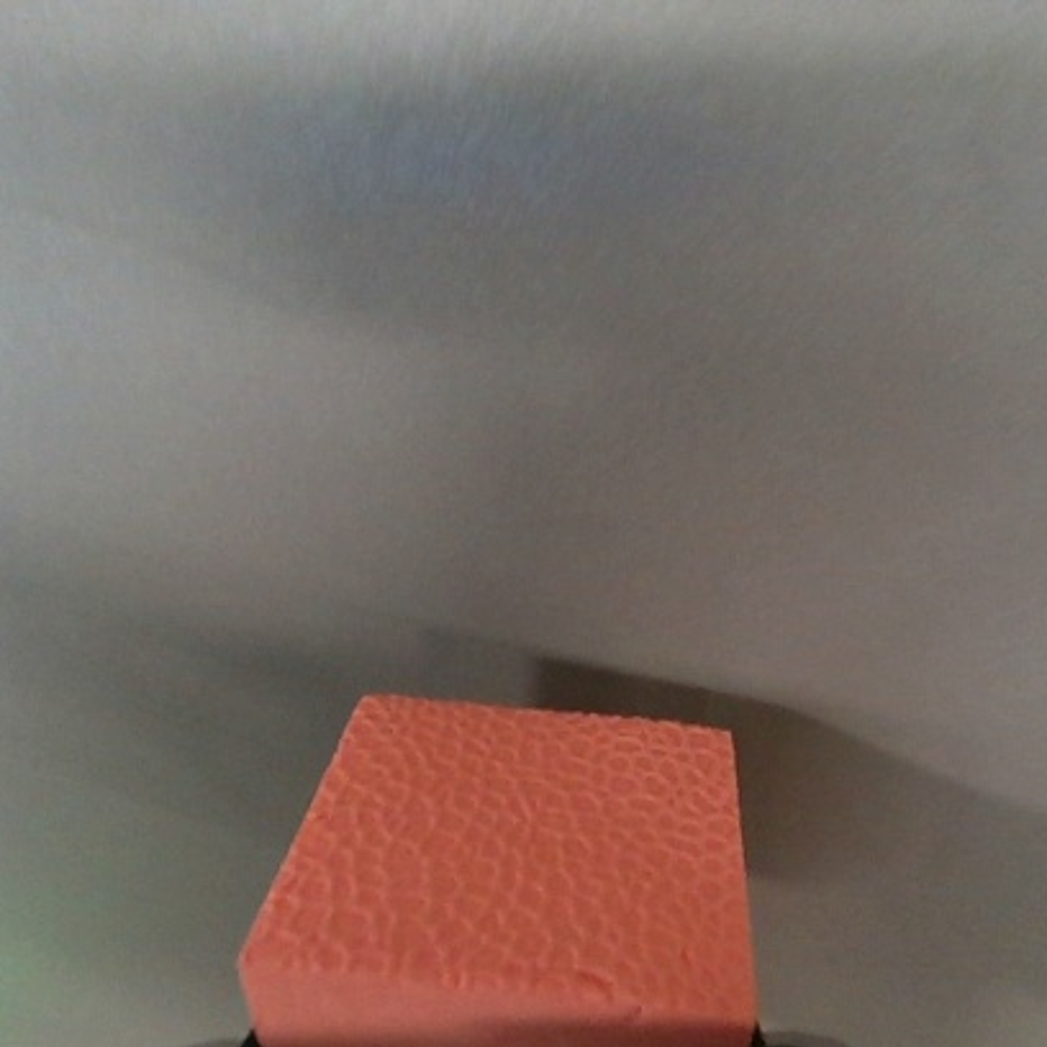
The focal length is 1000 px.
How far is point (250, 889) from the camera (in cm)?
23.8
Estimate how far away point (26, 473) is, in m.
0.208
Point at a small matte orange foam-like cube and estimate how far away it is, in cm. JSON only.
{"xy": [501, 961], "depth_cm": 11.5}
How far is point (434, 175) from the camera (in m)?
0.155
